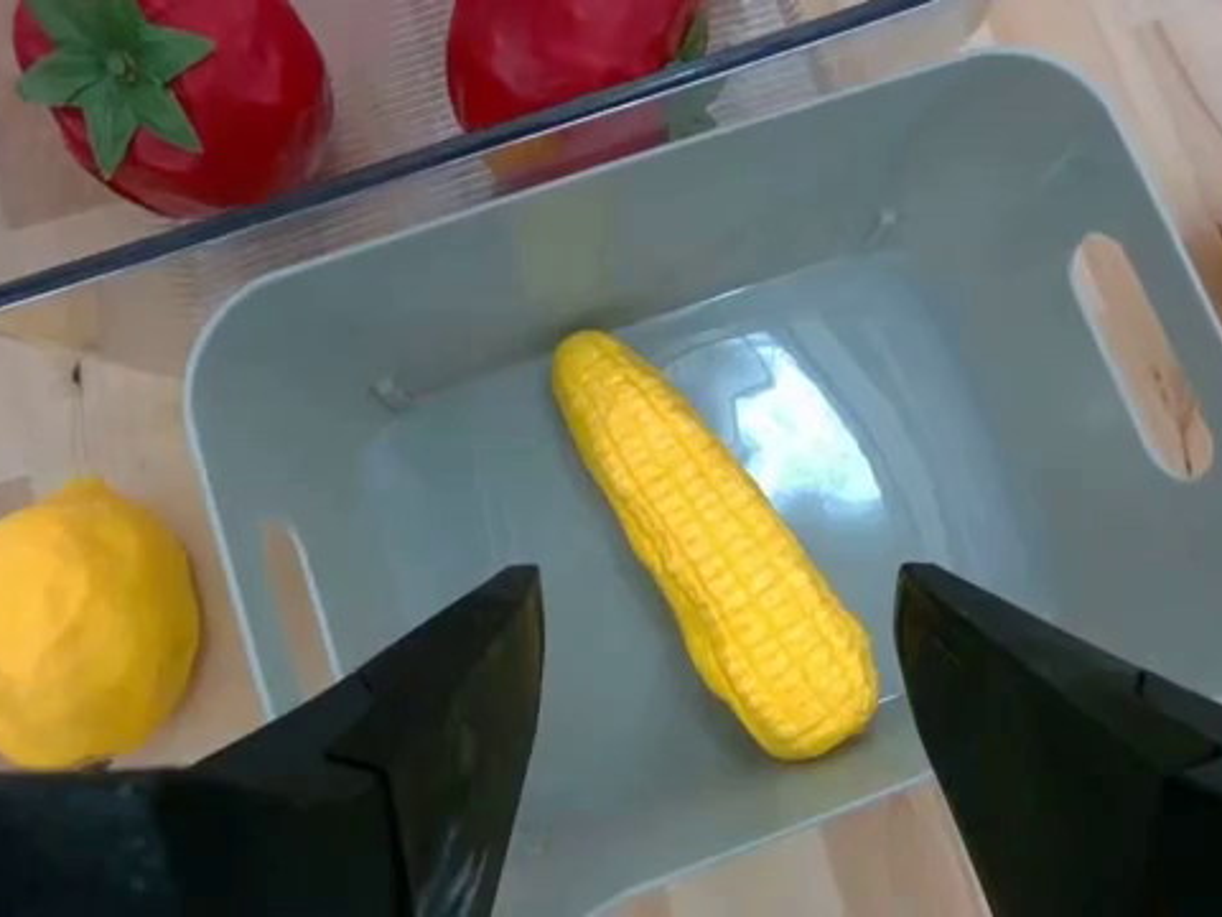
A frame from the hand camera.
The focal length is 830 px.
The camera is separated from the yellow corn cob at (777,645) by 19.0 centimeters.
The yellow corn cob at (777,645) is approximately 3.3 centimeters in width.
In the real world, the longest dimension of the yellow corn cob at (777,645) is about 11.8 centimeters.
